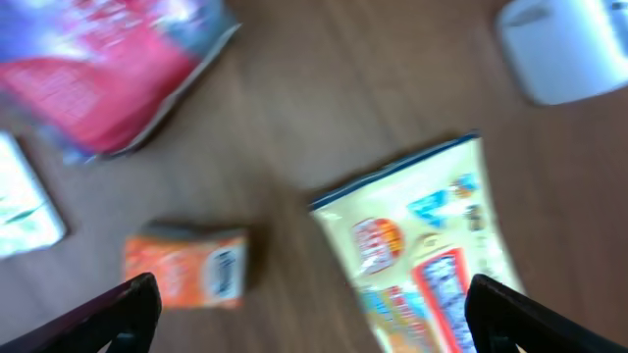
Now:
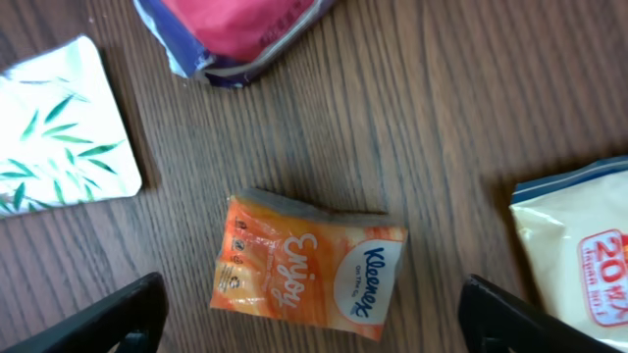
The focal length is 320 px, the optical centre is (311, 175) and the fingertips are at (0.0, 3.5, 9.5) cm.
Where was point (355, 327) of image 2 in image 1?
[220, 302]
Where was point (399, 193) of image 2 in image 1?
[248, 210]
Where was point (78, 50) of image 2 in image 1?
out of view
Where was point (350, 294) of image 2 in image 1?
[214, 282]
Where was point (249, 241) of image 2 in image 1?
[145, 261]
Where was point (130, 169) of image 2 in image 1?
[51, 224]
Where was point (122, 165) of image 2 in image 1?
[42, 223]
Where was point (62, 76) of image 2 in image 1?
out of view
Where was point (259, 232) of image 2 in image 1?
[151, 254]
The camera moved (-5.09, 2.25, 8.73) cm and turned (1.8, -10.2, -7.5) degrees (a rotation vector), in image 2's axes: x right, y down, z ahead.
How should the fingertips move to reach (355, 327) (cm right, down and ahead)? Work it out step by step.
Same point in image 1: (220, 302)
Lens distortion: small
With the camera's turn undone = (220, 302) rotated by (-1.8, 10.2, 7.5) degrees = (263, 300)
Parallax in x = 263 - 355 = -92 px
Pixels from centre = 263 - 311 = -48 px
Depth = (focal length * move right - pixels from centre * move ahead) / parallax = (320 * (-5.09) - (-48) * 8.73) / (-92) = (-1628.8 - (-419.04)) / (-92) = -1209.76 / (-92) = 13.1 cm
Right of the camera: about 1.9 cm
Down from the camera: about 6.4 cm
From the fingertips = (right, down, depth) - fingertips = (1.9, 6.4, 13.1) - (0.0, 3.5, 9.5) = (1.9, 2.9, 3.6) cm
Would the fingertips close on that exact spot? no
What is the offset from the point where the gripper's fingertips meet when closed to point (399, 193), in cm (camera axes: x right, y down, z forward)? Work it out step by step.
Same point in image 1: (248, 210)
Lens distortion: small
With the camera's turn undone = (248, 210) rotated by (-1.8, 10.2, 7.5) degrees = (301, 215)
Parallax in x = 301 - 399 = -98 px
Pixels from centre = 301 - 311 = -10 px
Depth = (focal length * move right - pixels from centre * move ahead) / parallax = (320 * (-5.09) - (-10) * 8.73) / (-98) = (-1628.8 - (-87.3)) / (-98) = -1541.5 / (-98) = 15.7 cm
Right of the camera = (x - centre x) * depth / focal length = (399 - 311) * 15.7 / 320 = 4.3 cm
Down from the camera = (y - centre y) * depth / focal length = (193 - 175) * 15.7 / 320 = 0.9 cm
From the fingertips = (right, down, depth) - fingertips = (4.3, 0.9, 15.7) - (0.0, 3.5, 9.5) = (4.3, -2.6, 6.2) cm
Would the fingertips close on that exact spot? no
